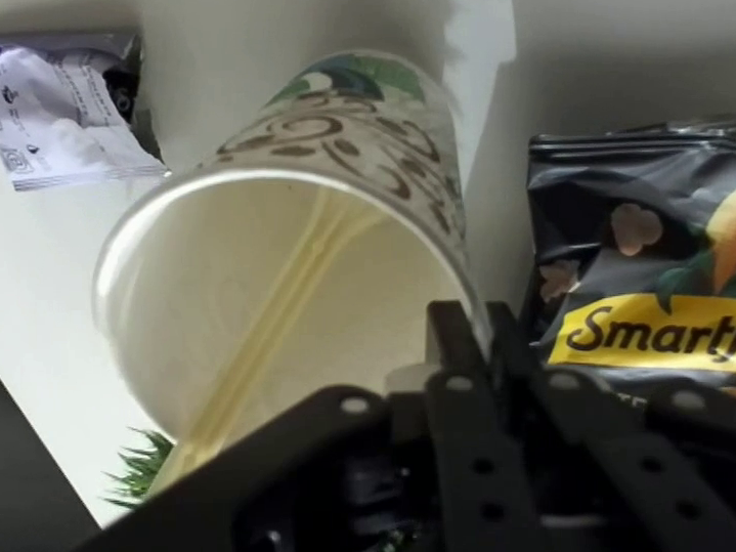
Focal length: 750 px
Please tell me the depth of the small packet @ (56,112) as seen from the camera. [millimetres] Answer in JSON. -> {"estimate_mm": 258}
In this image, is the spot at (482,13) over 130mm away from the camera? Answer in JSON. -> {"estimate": true}
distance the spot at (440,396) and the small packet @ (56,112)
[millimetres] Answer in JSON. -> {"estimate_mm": 196}
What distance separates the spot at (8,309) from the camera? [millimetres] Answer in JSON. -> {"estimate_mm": 326}
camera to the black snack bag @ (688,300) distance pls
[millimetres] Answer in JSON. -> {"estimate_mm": 249}
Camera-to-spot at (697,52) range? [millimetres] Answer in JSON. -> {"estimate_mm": 233}
